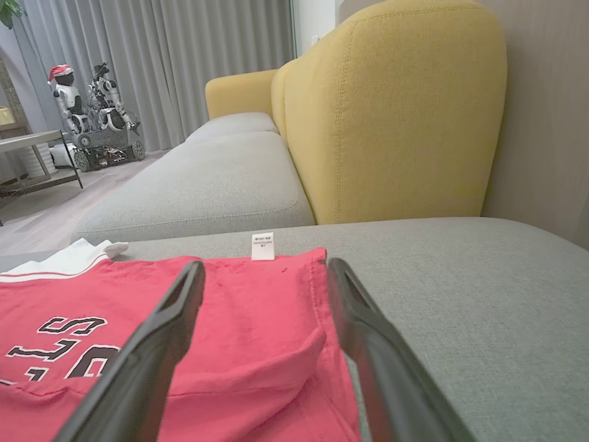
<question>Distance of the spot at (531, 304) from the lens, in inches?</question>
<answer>around 11 inches</answer>
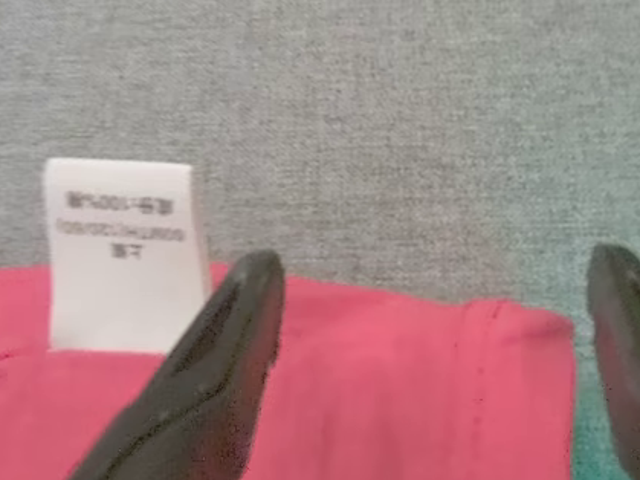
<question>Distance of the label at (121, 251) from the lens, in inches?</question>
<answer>around 5 inches</answer>
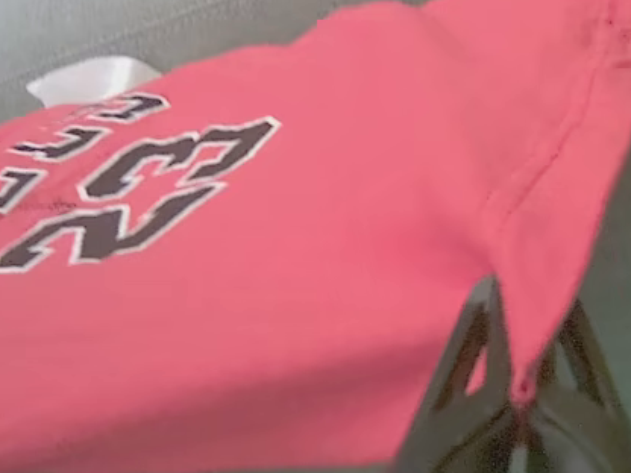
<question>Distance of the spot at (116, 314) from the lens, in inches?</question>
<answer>around 8 inches</answer>
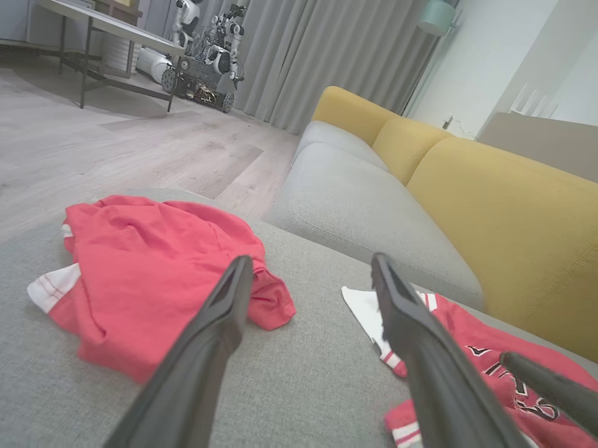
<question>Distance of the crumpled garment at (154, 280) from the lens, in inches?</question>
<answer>around 9 inches</answer>
